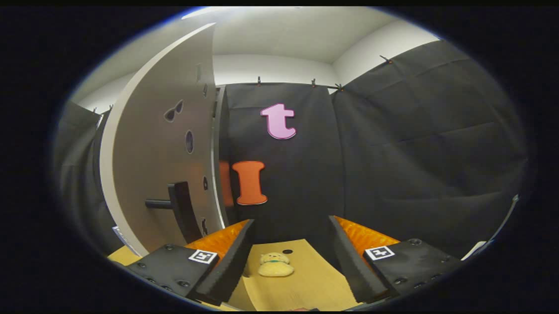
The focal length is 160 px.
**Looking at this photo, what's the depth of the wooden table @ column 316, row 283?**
41.4 cm

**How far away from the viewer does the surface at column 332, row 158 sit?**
99.3 cm

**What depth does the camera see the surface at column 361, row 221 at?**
88.6 cm

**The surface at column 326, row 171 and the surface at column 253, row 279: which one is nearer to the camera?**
the surface at column 253, row 279

